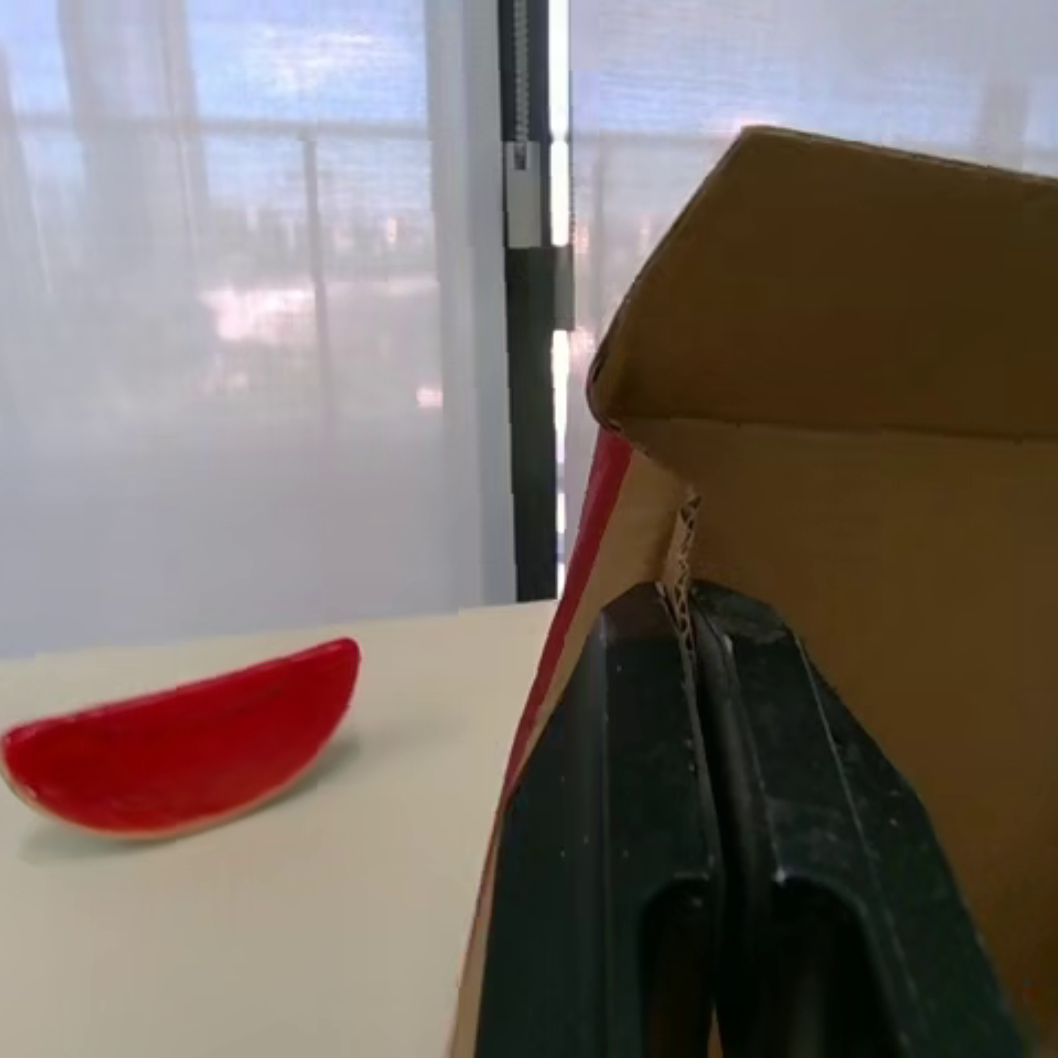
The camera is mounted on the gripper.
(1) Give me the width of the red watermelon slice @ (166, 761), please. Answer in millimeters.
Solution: 63 mm
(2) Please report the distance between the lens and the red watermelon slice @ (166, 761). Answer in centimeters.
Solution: Estimated at 36.4 cm.
